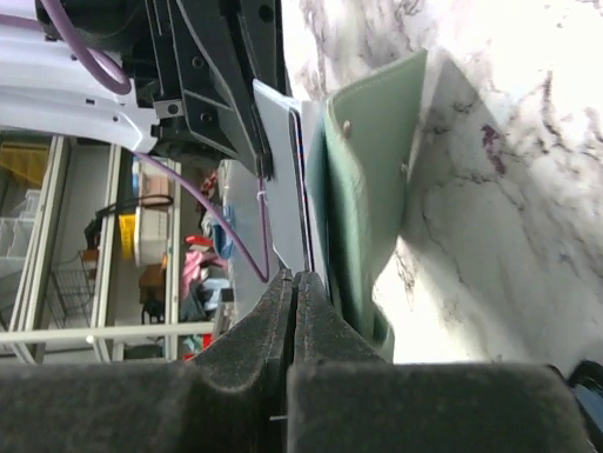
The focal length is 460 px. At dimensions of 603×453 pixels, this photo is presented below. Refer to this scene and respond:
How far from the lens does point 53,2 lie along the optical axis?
23.3cm

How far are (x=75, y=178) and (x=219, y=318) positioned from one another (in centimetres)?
213.7

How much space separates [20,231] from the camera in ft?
7.751

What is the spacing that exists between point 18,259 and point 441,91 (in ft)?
8.198

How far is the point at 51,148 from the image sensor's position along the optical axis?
2683 mm

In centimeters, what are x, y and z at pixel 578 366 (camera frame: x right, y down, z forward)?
(8.9, 4.5, 14.4)

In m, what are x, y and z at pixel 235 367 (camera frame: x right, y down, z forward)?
(-0.011, 0.023, 0.075)

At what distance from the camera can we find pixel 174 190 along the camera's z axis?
2652mm

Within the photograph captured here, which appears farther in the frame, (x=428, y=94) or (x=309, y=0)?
(x=309, y=0)

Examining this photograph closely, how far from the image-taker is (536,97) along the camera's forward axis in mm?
163

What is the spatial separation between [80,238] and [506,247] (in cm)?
263.7

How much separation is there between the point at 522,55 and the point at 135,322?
8.219 ft

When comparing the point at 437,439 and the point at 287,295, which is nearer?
the point at 437,439

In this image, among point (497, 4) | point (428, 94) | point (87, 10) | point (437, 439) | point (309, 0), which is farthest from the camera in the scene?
point (309, 0)

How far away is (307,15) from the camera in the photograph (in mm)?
457

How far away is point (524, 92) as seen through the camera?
0.552 ft

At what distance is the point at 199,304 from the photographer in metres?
2.221

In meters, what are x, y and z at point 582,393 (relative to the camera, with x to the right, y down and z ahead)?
(0.086, 0.051, 0.137)

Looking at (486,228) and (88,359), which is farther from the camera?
(88,359)

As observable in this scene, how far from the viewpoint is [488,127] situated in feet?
0.620

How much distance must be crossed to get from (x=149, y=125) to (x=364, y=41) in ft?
0.829

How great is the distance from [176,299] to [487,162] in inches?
87.61

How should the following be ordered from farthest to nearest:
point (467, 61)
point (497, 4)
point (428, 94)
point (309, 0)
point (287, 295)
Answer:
1. point (309, 0)
2. point (428, 94)
3. point (467, 61)
4. point (497, 4)
5. point (287, 295)
